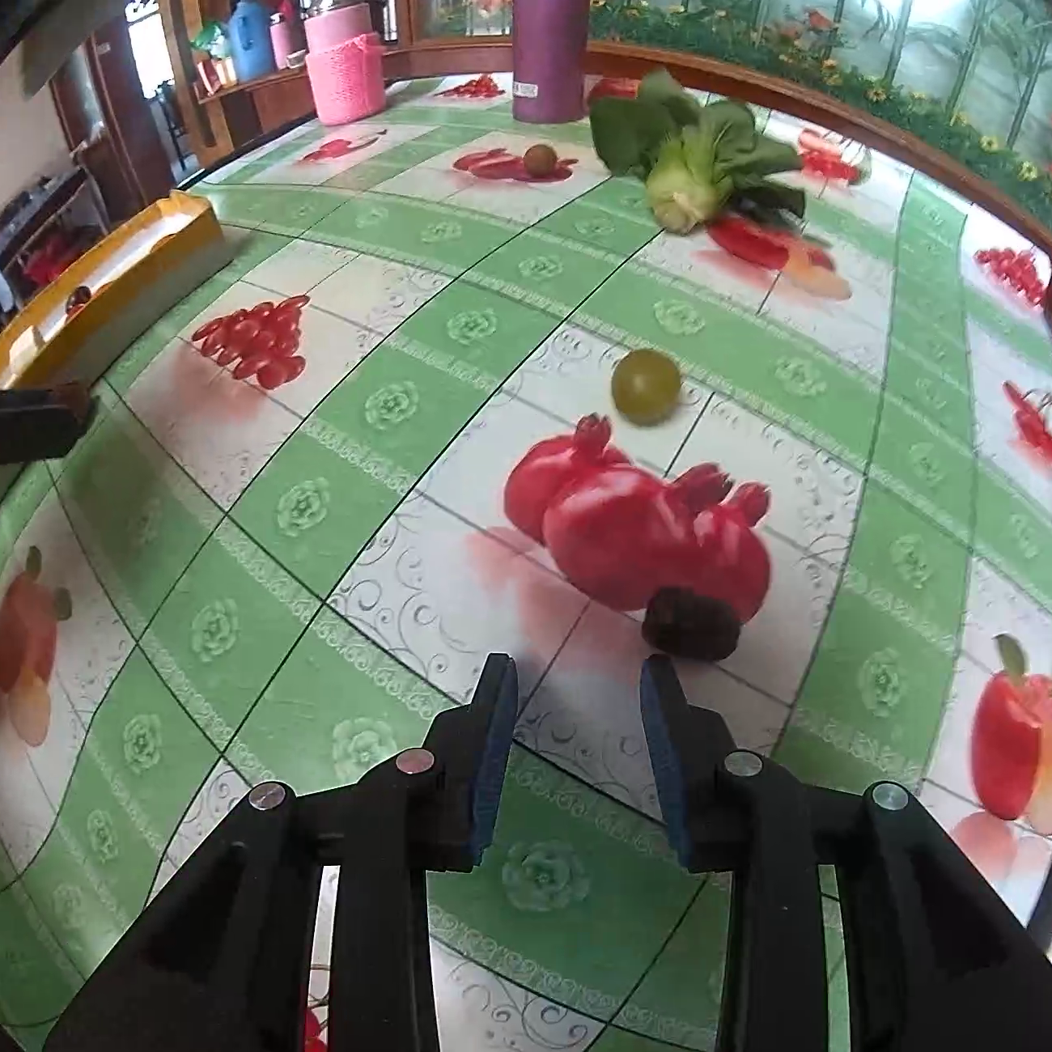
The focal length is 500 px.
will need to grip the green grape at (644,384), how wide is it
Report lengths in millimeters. 24
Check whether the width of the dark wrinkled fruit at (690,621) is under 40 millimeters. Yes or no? yes
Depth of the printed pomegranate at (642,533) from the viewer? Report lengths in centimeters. 15.1
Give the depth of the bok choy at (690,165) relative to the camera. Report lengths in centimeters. 20.6
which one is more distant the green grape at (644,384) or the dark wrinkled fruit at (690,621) green grape
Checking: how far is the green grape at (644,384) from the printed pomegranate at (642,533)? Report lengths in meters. 0.049
